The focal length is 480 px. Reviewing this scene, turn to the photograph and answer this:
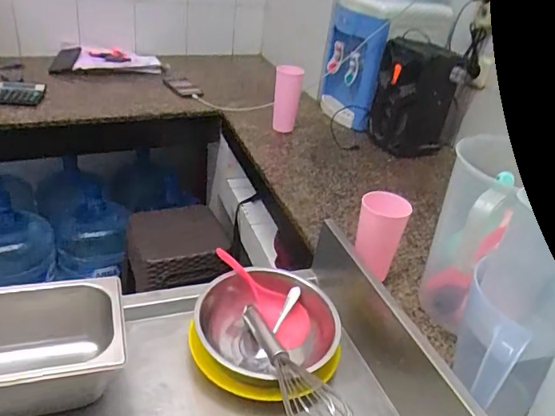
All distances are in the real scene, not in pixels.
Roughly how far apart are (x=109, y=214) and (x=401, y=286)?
1.23m

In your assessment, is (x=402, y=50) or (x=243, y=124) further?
(x=243, y=124)

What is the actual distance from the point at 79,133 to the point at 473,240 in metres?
1.11

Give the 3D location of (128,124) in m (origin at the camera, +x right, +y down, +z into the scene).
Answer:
(-0.433, -0.243, 1.408)

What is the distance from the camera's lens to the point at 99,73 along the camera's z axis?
5.238 ft

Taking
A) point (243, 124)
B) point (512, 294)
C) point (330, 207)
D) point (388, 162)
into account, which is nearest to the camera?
point (512, 294)

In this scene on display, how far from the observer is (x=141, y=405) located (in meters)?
0.62

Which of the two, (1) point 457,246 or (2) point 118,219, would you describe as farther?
(2) point 118,219

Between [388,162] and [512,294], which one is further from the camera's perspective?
[388,162]

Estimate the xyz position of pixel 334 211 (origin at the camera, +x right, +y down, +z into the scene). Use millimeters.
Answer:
(124, 8, 1053)

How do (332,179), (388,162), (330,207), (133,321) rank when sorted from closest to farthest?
(133,321), (330,207), (332,179), (388,162)

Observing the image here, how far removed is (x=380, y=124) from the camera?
141.9 cm

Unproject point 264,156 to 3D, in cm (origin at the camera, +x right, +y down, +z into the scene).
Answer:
(-3.4, -13.5, 126.5)

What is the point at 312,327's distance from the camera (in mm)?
741

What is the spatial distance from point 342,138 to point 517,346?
1.00 metres

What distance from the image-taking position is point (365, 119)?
1507 millimetres

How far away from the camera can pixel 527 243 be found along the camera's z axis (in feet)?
1.79

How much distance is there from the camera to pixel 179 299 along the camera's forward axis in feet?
2.52

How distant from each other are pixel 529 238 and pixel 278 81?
3.165ft

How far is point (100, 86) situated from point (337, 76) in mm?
783

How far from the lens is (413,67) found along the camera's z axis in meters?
1.25

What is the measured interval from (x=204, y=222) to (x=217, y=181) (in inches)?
5.91

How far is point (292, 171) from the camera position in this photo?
47.00 inches
